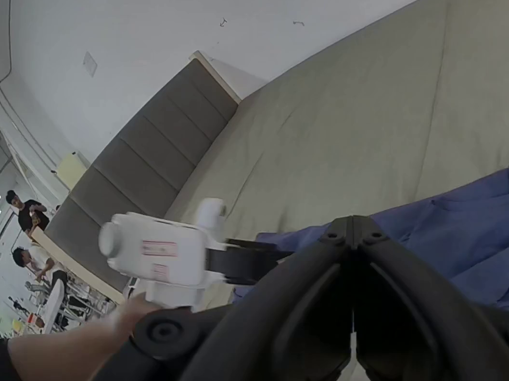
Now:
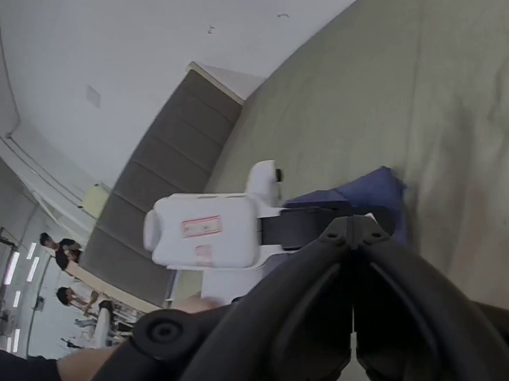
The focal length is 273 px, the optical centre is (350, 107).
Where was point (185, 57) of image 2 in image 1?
[191, 46]
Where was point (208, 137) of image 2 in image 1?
[200, 129]
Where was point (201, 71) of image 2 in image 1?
[204, 62]
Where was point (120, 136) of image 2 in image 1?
[109, 110]
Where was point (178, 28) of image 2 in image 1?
[191, 14]
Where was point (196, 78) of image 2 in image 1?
[198, 67]
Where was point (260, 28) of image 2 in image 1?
[274, 31]
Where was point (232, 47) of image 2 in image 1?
[241, 44]
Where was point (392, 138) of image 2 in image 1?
[404, 163]
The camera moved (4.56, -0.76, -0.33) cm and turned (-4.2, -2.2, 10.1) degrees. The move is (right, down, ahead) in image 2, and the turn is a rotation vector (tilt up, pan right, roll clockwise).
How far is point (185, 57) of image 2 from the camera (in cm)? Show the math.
Match in image 1: (191, 46)
Lens distortion: too large to triangulate
Depth by eye ≈ 135.1 cm
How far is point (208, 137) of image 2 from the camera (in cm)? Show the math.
Match in image 1: (200, 129)
Lens distortion: too large to triangulate
Depth by eye ≈ 121.8 cm
